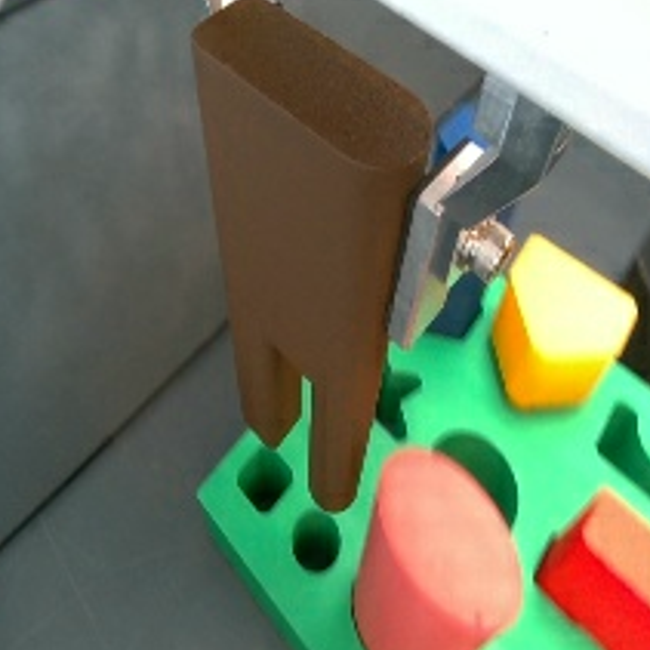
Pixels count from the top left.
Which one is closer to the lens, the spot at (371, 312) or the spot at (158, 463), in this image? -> Looks like the spot at (371, 312).
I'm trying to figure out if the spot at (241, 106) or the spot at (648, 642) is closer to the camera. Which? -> The spot at (241, 106) sits closer.
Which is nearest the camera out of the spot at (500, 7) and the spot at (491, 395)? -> The spot at (500, 7).
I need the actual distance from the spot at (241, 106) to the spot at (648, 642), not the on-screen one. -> roughly 0.236 meters
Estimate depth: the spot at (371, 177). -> Maybe 0.107 meters.
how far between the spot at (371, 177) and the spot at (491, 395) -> I'd say 0.228 meters.
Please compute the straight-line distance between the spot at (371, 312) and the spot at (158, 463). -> About 0.242 meters.
